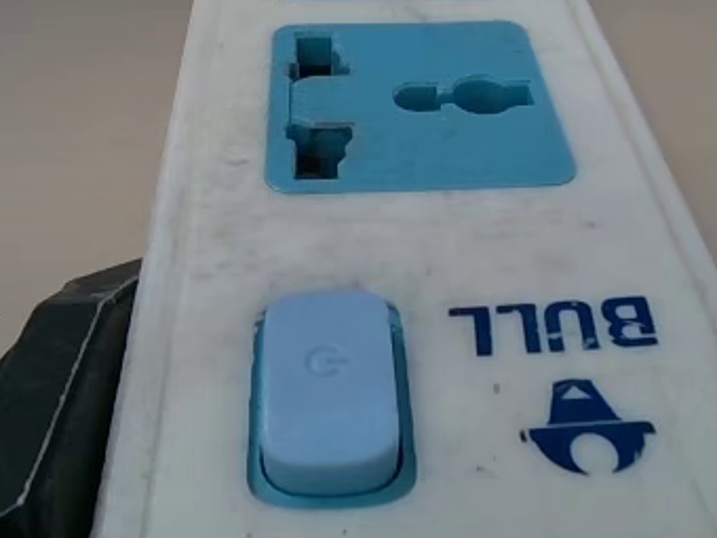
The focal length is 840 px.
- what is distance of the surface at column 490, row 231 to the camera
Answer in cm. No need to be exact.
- About 8 centimetres.
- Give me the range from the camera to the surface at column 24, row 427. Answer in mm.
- About 66 millimetres.
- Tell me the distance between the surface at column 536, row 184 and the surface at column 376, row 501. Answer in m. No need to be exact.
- About 0.04 metres.
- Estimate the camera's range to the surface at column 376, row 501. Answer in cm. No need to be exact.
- About 6 centimetres.
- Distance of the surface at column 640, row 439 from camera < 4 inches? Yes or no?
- Yes.
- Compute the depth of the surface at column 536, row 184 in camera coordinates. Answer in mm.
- About 85 millimetres.
